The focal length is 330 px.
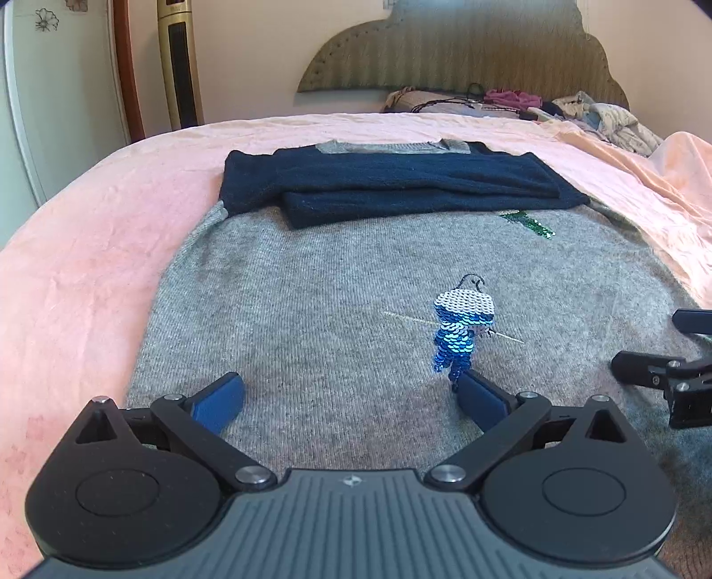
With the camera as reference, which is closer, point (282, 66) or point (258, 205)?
point (258, 205)

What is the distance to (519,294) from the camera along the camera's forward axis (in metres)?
0.183

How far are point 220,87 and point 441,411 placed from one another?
1464 mm

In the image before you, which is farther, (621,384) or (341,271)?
(341,271)

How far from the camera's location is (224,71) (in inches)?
42.32

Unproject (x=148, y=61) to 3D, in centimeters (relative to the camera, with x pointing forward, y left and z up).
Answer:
(95.7, 85.6, 99.6)

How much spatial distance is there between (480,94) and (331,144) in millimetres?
1309

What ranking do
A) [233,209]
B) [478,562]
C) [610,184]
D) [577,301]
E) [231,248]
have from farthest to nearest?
[610,184] > [233,209] > [231,248] > [577,301] > [478,562]

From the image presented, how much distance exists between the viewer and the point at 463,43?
1105 millimetres

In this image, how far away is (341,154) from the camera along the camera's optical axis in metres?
0.361

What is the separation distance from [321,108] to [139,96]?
0.836 metres

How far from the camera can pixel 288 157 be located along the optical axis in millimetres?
359

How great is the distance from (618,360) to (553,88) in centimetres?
185.7

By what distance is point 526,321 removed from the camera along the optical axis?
16.6 centimetres

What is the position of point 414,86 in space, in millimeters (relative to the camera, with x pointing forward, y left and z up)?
(1233, -290, 917)

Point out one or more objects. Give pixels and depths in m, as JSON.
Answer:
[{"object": "small grey sweater", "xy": [312, 290], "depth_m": 0.188}, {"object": "pink bedspread", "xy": [89, 250], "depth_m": 0.236}, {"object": "padded headboard", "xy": [467, 49], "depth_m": 1.128}]

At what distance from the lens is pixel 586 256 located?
21.7 cm

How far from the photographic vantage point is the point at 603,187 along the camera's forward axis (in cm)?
34.6
